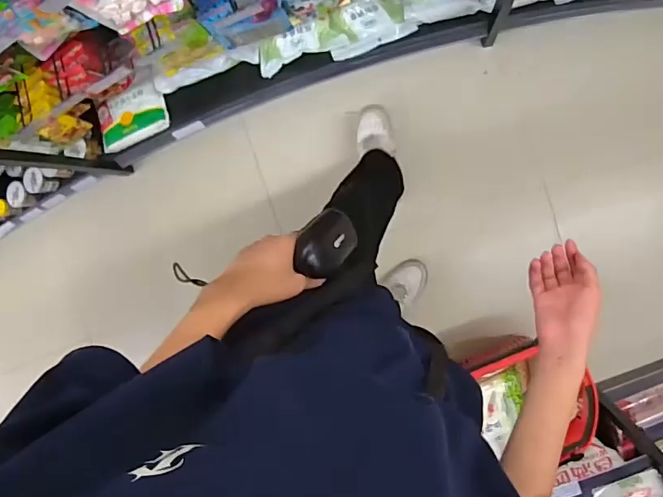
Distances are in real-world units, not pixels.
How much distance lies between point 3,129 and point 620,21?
1742mm

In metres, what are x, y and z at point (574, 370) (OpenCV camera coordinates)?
(0.259, 0.120, 0.475)

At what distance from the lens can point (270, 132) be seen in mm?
1485

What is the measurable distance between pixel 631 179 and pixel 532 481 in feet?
3.88

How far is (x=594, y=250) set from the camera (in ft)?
4.41

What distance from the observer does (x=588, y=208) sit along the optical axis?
1.34 m

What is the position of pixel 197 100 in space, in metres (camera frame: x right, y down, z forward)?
(-0.385, -0.444, 1.391)

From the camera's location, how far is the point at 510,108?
1.38m

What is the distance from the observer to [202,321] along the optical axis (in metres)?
0.49

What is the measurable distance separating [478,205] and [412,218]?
0.20m

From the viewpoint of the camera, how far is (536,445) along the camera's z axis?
18.03 inches

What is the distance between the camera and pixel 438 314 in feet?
4.84

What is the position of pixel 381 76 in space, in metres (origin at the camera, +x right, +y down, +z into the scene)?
(0.146, -0.513, 1.425)

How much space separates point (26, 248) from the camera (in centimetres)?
161.3

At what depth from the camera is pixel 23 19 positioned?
734 mm

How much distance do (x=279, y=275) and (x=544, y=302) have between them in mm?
311
